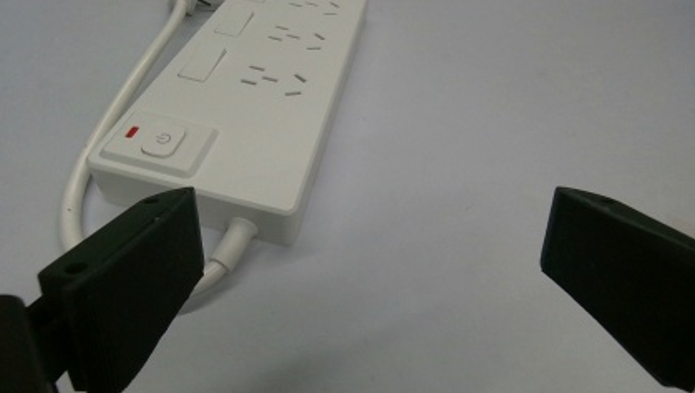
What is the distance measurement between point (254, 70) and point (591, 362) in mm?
206

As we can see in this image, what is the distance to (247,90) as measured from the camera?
179mm

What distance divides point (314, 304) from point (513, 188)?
0.128m

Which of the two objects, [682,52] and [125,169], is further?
[682,52]

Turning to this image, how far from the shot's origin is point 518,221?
186 mm

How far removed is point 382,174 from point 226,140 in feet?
0.262

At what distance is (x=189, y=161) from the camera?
0.144 meters

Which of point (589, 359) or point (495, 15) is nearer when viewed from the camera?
point (589, 359)

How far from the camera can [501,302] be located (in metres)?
0.158

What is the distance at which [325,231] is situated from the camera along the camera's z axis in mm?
166

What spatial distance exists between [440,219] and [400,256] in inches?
1.22

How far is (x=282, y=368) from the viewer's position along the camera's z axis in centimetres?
13.0

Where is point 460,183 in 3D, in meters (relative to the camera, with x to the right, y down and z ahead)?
(0.061, -0.007, 0.196)

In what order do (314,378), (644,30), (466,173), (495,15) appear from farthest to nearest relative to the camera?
(644,30) → (495,15) → (466,173) → (314,378)

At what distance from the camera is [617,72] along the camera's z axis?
0.294m

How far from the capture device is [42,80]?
0.642 ft

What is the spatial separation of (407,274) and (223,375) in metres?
0.083

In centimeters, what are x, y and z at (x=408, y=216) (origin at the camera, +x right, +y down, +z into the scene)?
(3.0, 1.0, 17.8)

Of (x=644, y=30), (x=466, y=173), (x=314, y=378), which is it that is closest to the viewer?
(x=314, y=378)

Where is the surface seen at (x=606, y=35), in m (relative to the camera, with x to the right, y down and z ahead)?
(0.241, -0.150, 0.332)

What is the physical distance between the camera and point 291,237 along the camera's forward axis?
154 millimetres

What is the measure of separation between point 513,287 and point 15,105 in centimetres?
26.0

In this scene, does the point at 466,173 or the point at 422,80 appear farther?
the point at 422,80
